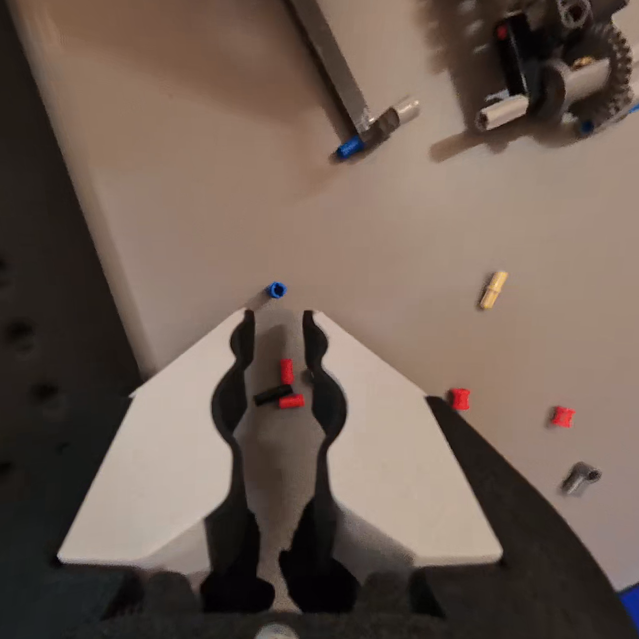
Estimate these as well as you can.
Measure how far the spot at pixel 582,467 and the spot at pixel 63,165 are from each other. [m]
0.245 m.

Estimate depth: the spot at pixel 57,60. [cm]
14.6 cm.

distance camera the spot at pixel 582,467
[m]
0.197 m.

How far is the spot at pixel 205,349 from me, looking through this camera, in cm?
10.8 cm.

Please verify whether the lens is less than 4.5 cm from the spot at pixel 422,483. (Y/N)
N.

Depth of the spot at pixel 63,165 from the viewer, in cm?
14.3 cm.

